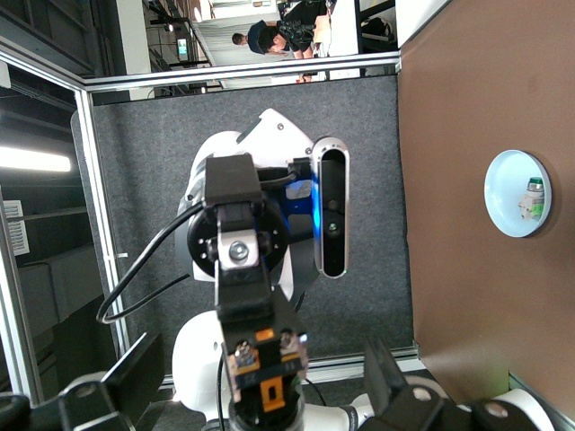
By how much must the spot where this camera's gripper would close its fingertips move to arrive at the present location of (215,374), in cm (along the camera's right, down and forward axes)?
(-9.0, 15.3, 30.2)

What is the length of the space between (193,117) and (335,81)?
0.568 m

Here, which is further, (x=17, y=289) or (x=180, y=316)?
(x=180, y=316)

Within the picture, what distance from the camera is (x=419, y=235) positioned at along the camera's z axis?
1282mm

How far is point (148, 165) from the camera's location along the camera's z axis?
136.2cm

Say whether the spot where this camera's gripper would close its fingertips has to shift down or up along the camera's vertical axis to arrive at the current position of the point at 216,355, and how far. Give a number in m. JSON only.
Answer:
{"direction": "down", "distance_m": 0.125}

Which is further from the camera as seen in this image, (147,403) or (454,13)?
(454,13)

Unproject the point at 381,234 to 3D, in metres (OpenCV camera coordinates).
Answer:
(0.373, 0.072, 1.417)

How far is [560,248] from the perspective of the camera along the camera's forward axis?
0.644 meters

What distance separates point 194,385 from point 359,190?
3.491 ft

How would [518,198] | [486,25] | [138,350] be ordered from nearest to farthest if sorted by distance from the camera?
1. [138,350]
2. [518,198]
3. [486,25]

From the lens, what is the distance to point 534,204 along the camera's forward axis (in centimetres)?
66.6

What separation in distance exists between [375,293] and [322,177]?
1.283 meters

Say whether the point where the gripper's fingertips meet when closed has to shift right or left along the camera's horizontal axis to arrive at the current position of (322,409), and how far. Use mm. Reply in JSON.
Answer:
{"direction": "right", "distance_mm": 80}

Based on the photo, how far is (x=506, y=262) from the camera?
801 mm

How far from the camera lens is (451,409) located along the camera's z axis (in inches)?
4.13

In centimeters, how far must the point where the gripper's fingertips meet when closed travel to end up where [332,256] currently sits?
13.3

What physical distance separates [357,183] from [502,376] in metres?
0.799

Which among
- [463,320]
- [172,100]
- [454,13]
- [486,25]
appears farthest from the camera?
[172,100]

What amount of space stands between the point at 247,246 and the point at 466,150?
0.927 metres

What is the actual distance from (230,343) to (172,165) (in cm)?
134.1

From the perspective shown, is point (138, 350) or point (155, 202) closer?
point (138, 350)

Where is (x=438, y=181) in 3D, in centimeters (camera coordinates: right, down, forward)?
(46.7, -11.1, 108.5)

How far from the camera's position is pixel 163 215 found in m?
1.385

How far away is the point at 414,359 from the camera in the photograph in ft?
4.649

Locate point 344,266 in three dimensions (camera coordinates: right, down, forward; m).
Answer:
(0.046, 0.041, 0.294)

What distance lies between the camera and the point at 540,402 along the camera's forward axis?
736 mm
